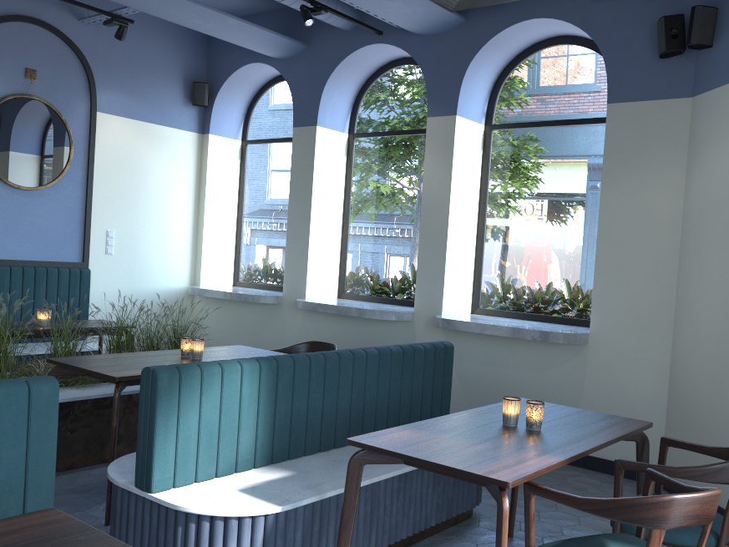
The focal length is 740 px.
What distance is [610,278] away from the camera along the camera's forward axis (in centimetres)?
534

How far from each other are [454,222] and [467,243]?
28 centimetres

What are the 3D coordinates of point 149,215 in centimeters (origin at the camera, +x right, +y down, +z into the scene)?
(-225, -61, 782)

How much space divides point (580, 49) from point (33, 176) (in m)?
4.94

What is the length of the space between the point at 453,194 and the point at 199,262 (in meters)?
3.33

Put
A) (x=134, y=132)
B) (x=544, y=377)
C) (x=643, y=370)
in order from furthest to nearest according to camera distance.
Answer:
1. (x=134, y=132)
2. (x=544, y=377)
3. (x=643, y=370)

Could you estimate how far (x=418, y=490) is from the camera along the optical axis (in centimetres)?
369

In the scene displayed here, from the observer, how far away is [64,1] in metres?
6.43

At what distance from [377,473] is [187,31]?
20.2ft

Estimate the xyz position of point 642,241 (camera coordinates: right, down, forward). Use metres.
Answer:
(1.97, -0.22, 5.20)

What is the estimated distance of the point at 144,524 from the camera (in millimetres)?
3003

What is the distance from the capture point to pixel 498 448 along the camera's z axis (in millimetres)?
2799

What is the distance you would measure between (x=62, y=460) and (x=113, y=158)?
12.3ft

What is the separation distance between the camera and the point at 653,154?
5.17 meters

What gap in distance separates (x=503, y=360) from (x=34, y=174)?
14.8 ft

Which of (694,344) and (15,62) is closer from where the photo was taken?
(694,344)

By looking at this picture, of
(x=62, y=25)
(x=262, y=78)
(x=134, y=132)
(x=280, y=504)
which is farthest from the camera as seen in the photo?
(x=262, y=78)

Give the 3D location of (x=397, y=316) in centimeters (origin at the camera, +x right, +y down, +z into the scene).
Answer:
(28, 36, 633)

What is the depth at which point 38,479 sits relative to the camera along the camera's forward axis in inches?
101

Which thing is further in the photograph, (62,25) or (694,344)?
(62,25)

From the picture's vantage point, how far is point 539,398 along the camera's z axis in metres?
5.66

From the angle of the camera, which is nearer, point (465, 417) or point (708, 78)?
point (465, 417)

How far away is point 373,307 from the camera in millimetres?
6582
